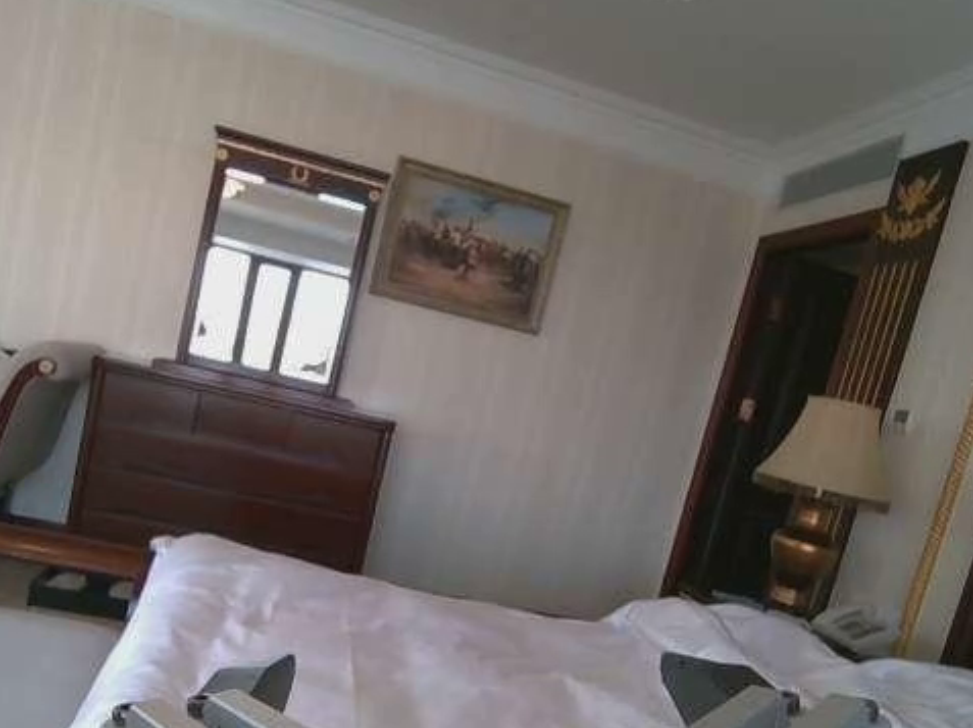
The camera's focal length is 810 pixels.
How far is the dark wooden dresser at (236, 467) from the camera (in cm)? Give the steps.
True span ~ 114.2 cm
Edges: (81, 442), (377, 491)
Span in the image = sqrt((377 - 81)**2 + (491 - 442)**2) = 300 px
Distance = focal length * true span / span in the image = 810 * 114.2 / 300 = 308.3 cm
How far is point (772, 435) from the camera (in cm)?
384.3
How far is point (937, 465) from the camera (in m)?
2.53
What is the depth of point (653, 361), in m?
3.88
